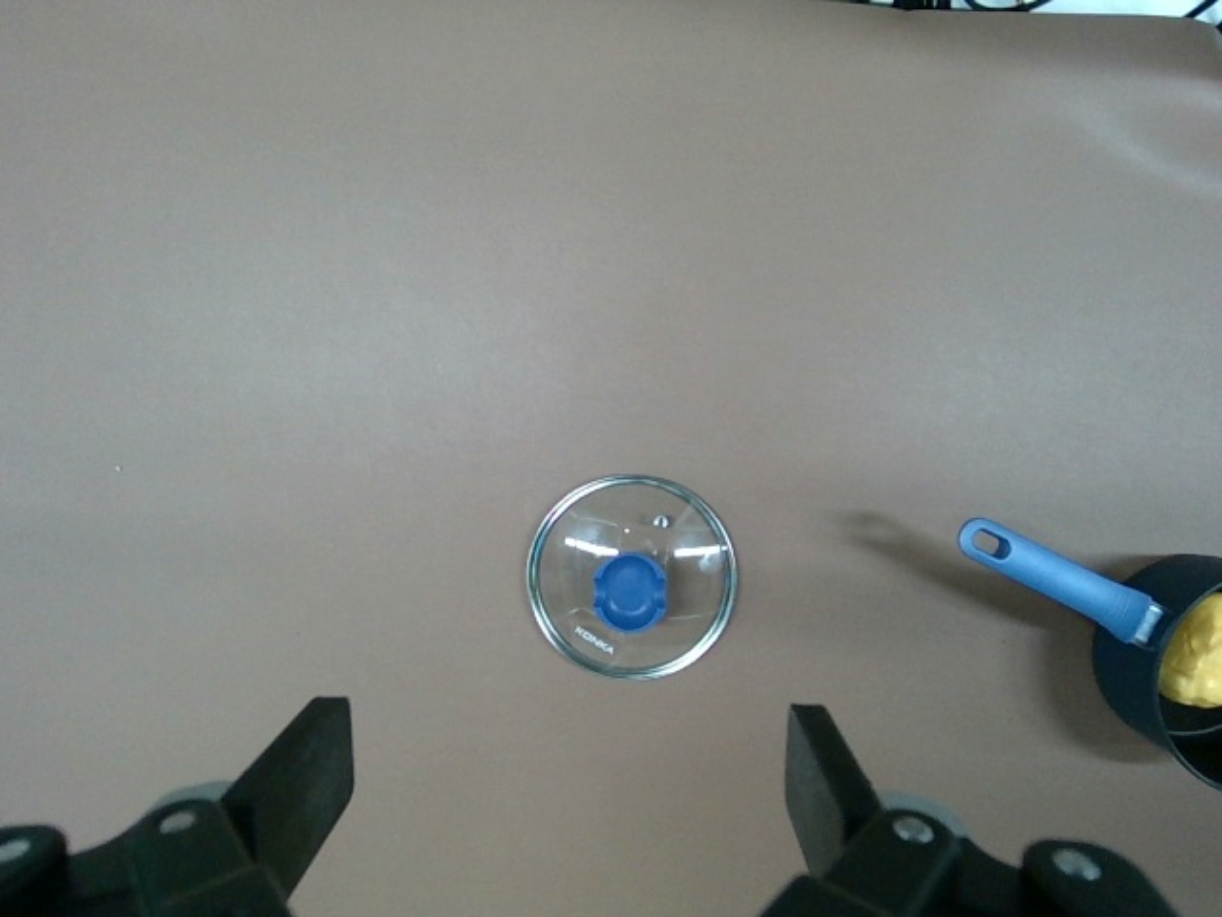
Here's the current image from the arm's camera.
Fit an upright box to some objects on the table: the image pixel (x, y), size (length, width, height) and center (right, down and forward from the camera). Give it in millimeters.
- glass lid: [629, 575], [169, 165, 57], [16, 101, 587] mm

